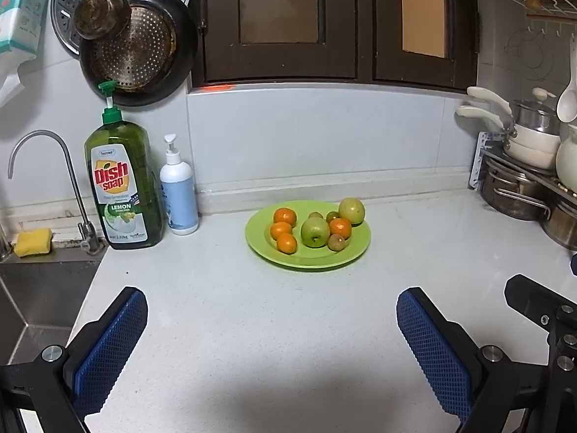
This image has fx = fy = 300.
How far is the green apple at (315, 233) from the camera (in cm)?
50.3
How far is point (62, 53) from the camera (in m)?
0.440
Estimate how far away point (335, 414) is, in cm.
24.6
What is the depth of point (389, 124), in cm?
63.2
